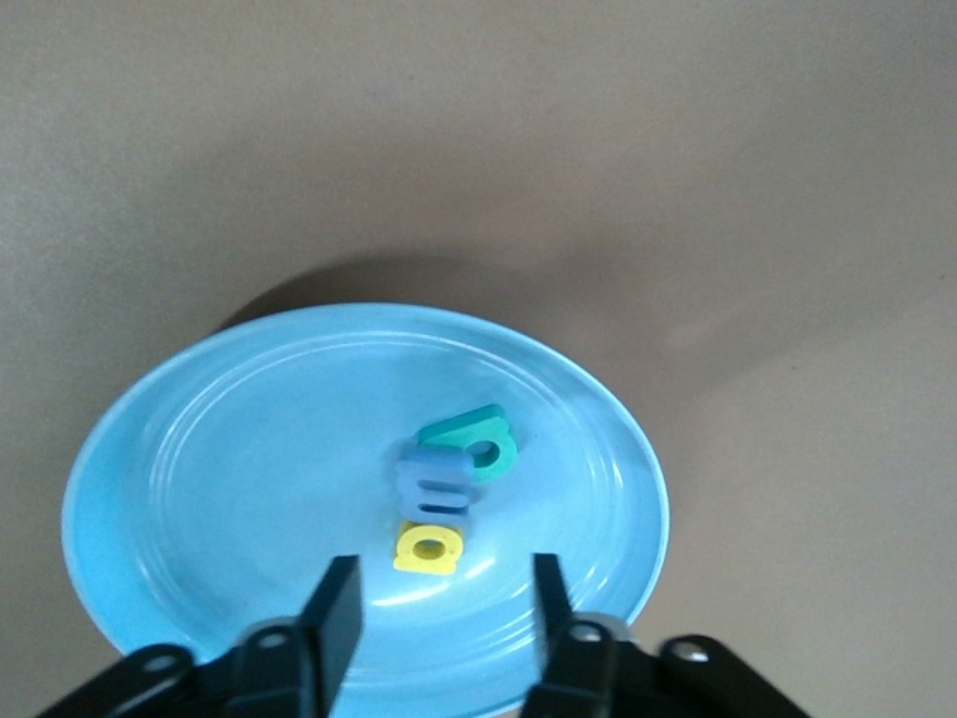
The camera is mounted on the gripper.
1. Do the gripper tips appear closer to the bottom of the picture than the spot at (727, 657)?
no
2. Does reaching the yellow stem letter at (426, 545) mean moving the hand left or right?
left
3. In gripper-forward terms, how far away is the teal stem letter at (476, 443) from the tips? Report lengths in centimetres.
3.7 centimeters
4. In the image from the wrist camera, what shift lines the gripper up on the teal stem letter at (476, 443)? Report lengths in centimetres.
right: 0.8 centimeters and up: 3.3 centimeters
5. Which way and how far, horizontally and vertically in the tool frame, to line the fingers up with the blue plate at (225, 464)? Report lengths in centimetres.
left: 7.6 centimeters and up: 2.7 centimeters
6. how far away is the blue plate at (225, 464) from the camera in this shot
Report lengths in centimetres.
19.2 centimeters
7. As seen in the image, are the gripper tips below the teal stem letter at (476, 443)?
yes
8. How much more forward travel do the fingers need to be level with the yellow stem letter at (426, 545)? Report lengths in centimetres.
5.3 centimeters
